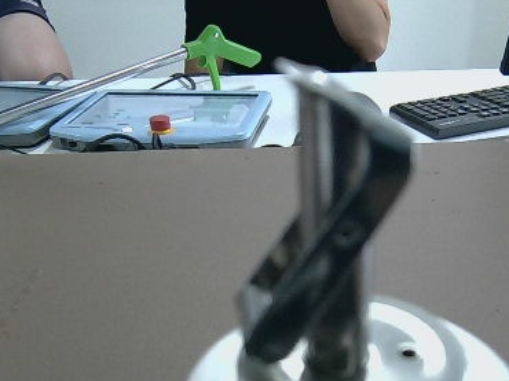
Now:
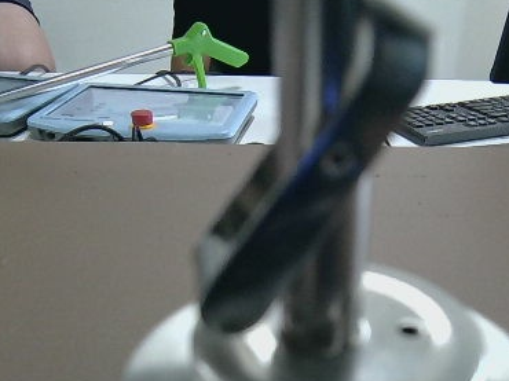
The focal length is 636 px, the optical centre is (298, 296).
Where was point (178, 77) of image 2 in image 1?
[192, 79]
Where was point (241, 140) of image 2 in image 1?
[257, 141]
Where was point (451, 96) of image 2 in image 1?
[463, 87]
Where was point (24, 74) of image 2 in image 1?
[43, 84]
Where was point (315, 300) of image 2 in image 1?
[332, 332]
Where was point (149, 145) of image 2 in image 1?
[169, 153]
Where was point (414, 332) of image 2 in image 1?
[412, 354]
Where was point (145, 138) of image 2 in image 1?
[164, 144]
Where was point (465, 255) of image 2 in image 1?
[479, 250]
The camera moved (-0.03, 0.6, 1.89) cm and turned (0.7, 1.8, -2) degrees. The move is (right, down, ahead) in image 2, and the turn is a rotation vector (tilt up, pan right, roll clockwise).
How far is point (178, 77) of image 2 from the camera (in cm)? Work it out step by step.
In image 1: (192, 79)
Lens distortion: small
Corrected for the turn = (192, 79) rotated by (-0.7, -1.8, 2) degrees = (179, 83)
Parallax in y = 83 - 77 = 6 px, too small to triangulate
Estimated depth ~ 115.7 cm
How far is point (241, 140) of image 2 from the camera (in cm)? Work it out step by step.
In image 1: (257, 141)
Lens distortion: small
Corrected for the turn = (257, 141) rotated by (-0.7, -1.8, 2) degrees = (242, 147)
Parallax in y = 147 - 140 = 7 px, too small to triangulate
Estimated depth ~ 91.7 cm
